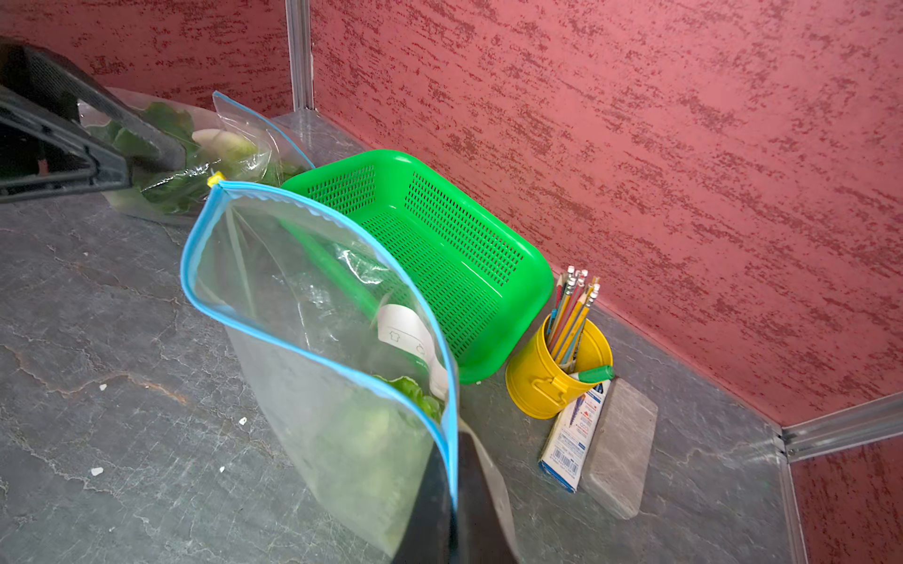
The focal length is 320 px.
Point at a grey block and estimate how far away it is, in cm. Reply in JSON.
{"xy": [613, 476], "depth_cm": 38.2}
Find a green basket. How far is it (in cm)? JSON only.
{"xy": [481, 275], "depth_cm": 55.9}
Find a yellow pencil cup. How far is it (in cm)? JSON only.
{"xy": [543, 388], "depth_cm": 38.8}
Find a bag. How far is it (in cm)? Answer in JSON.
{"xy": [233, 142], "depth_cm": 40.0}
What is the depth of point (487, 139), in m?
0.590
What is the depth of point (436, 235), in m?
0.583
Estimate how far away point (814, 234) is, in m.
0.415
